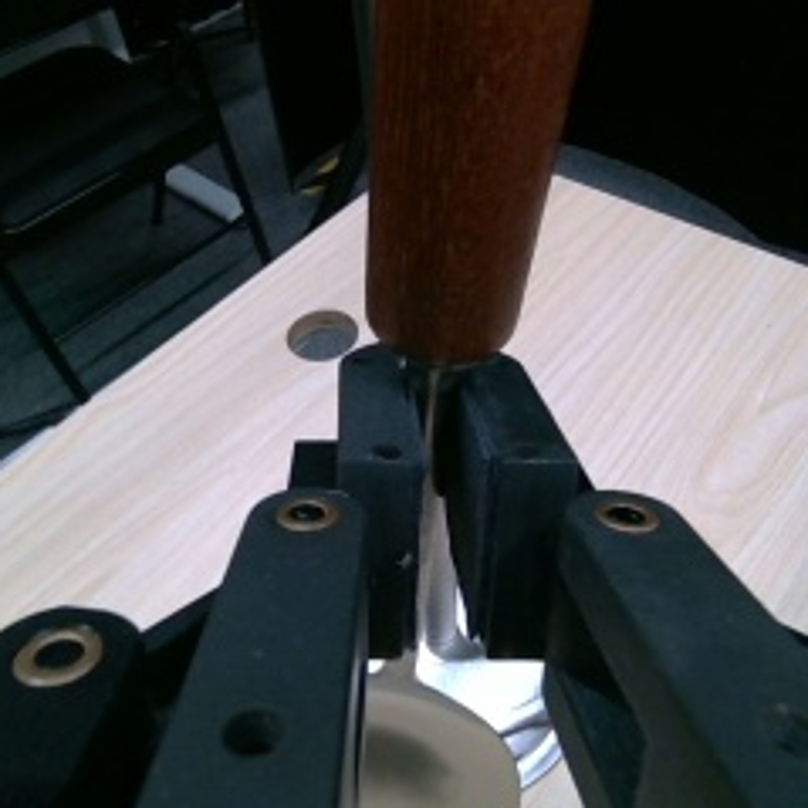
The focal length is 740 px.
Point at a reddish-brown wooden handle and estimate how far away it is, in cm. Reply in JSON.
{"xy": [471, 59], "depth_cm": 7.2}
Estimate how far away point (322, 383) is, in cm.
47.8
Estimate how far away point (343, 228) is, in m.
0.58
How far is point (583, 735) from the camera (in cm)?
7.3
